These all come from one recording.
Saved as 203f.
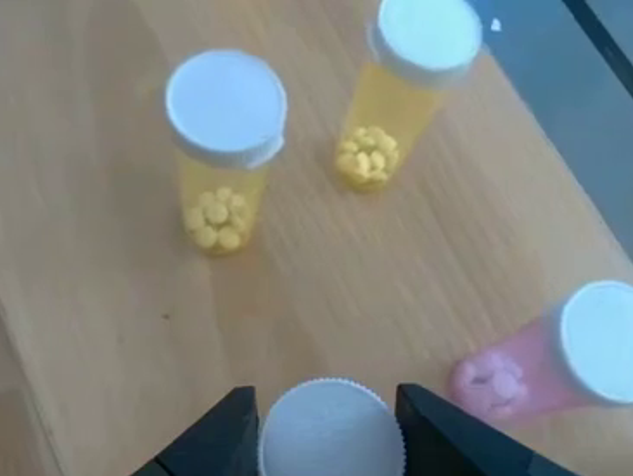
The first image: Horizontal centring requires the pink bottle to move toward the left.
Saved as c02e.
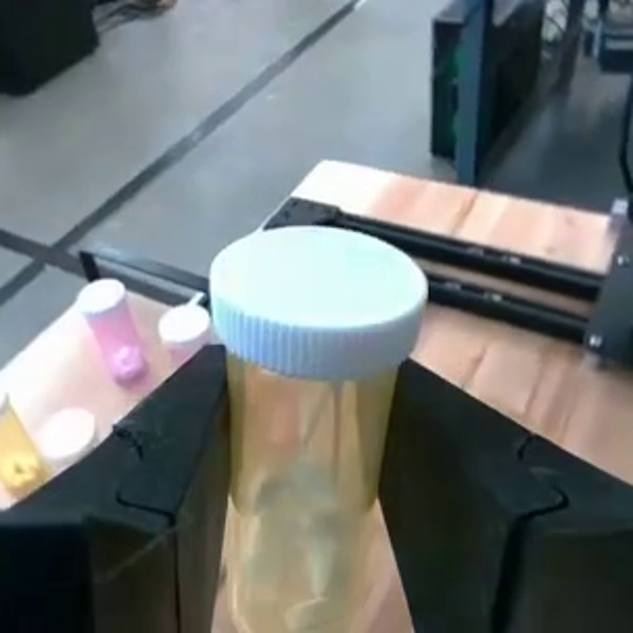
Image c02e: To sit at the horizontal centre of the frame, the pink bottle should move right.
